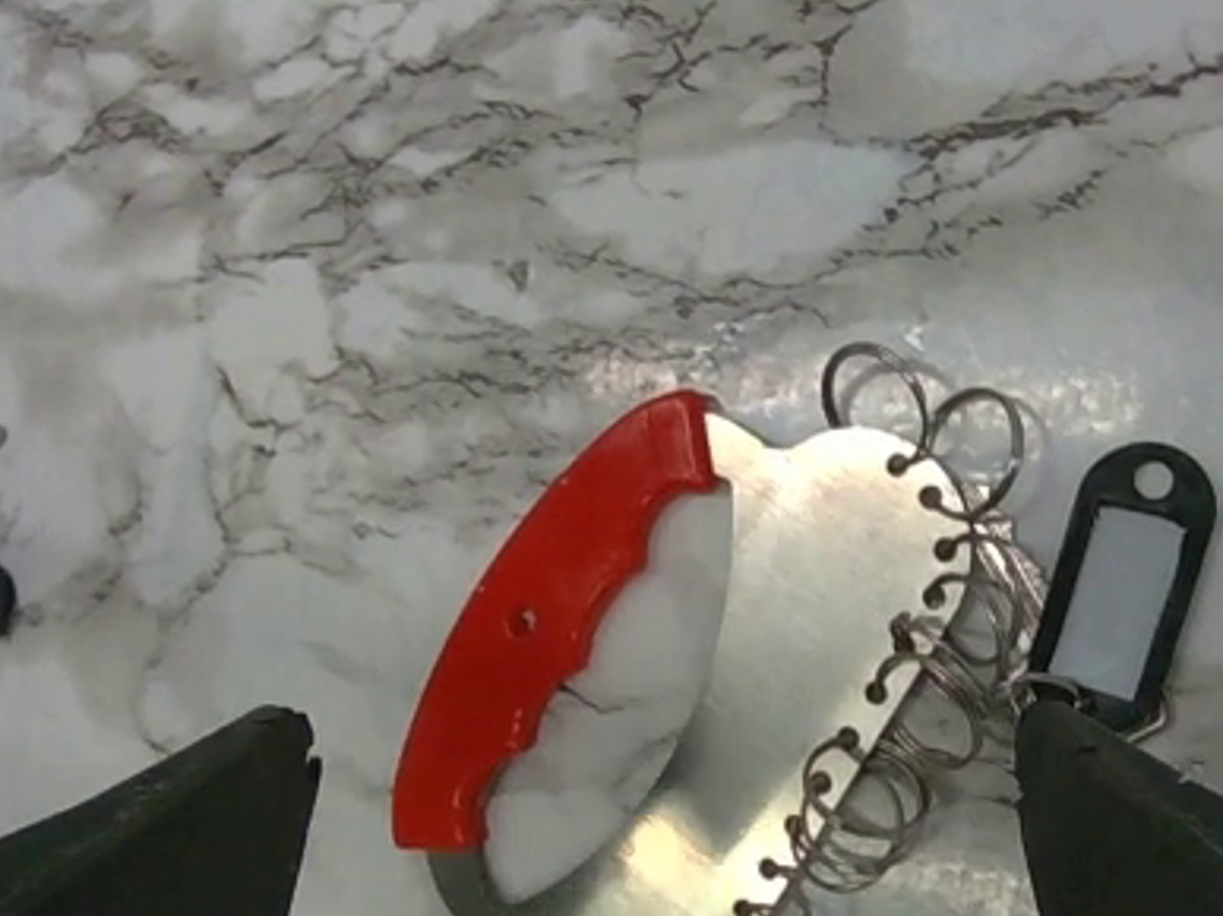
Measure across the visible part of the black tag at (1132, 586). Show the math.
Real size ~ 2.2 cm
Edges: (1056, 565), (1190, 602)
Size in pixels = sqrt((1190 - 1056)**2 + (602 - 565)**2) = 139 px
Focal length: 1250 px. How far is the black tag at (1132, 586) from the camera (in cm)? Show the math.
Depth = focal length * real size / size in pixels = 1250 * 2.2 / 139 = 19.8 cm
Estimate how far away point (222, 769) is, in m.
0.123
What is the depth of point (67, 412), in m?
0.336
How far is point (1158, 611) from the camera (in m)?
0.203
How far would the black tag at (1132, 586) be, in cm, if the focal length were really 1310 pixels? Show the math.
Depth = focal length * real size / size in pixels = 1310 * 2.2 / 139 = 20.7 cm
